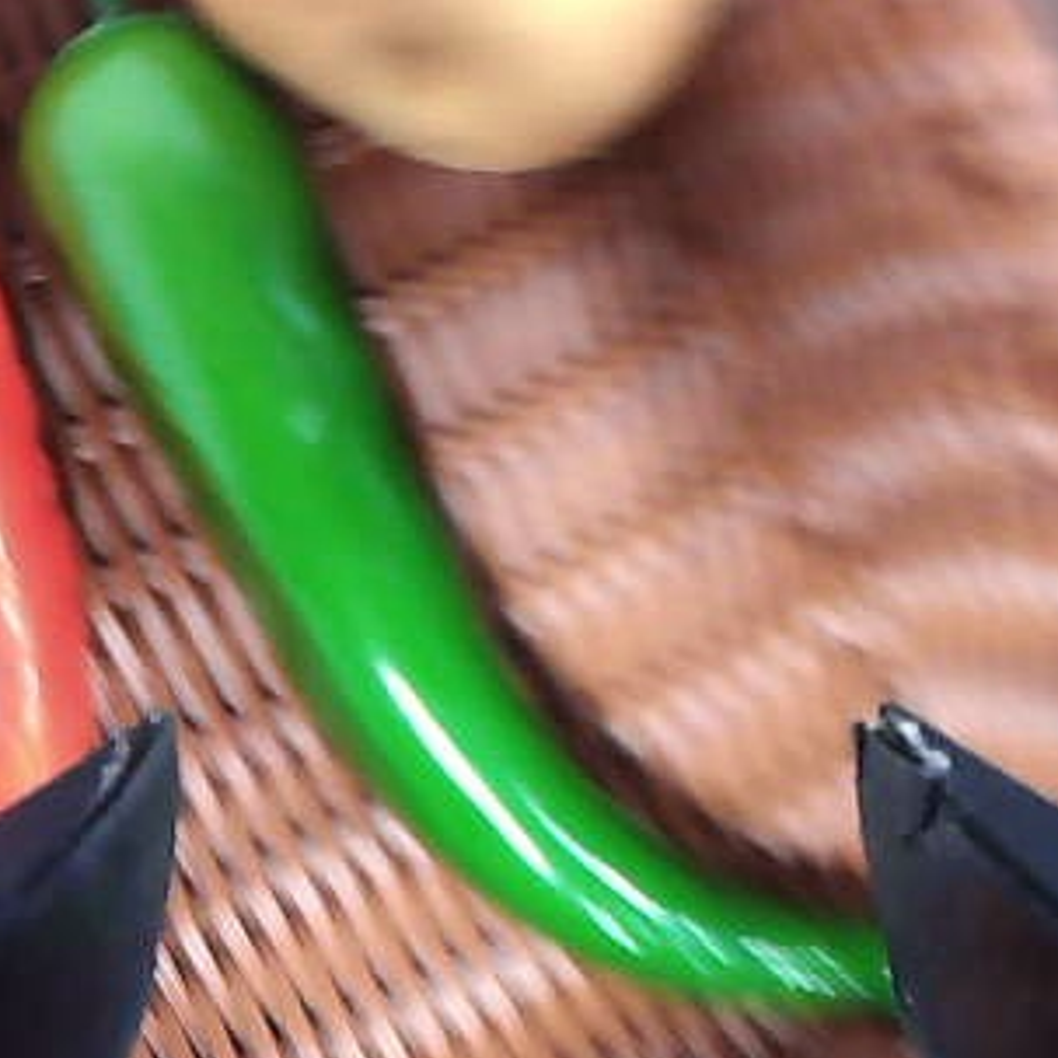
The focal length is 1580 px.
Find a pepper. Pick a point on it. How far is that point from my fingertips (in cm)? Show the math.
Where the fingertips would meet: at (524, 765), depth ≈ 13.3 cm
Pepper: at (169, 190), depth ≈ 18.8 cm
Forward = object depth - fingertip depth = 18.8 - 13.3 = 5.5 cm
Right of the fingertips ≈ -4.2 cm
Down from the fingertips ≈ -5.7 cm
Distance = √(forward² + right² + down²) = √(5.5² + (-4.2)² + (-5.7)²) = 9.0 cm
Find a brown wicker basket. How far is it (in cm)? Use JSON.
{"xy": [815, 406], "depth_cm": 21.2}
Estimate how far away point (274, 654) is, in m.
0.20
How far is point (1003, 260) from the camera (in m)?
0.18
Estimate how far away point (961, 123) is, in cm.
17.7
